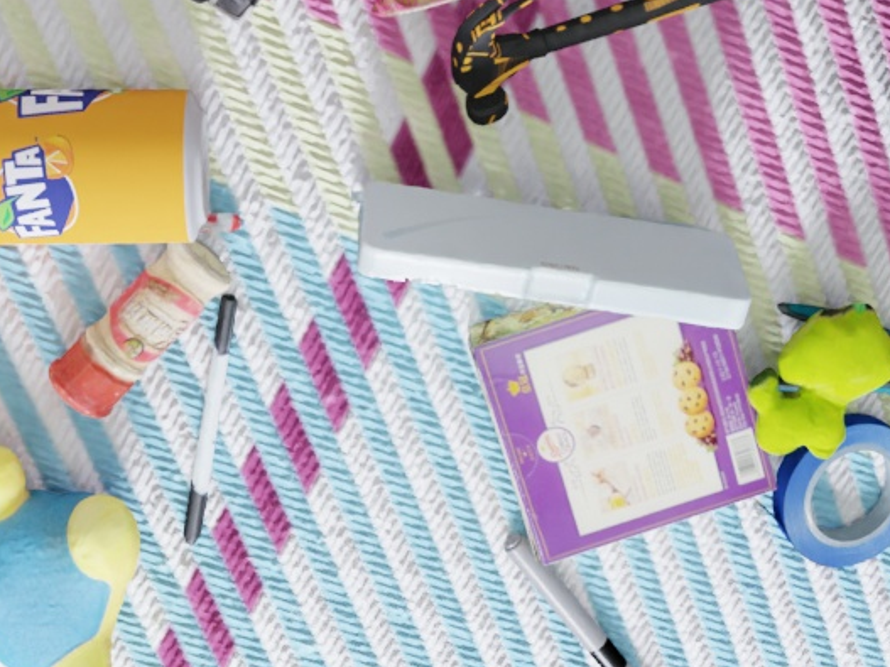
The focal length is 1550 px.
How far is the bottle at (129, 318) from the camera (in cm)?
83.7
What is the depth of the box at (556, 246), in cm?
80.4
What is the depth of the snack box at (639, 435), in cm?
89.0
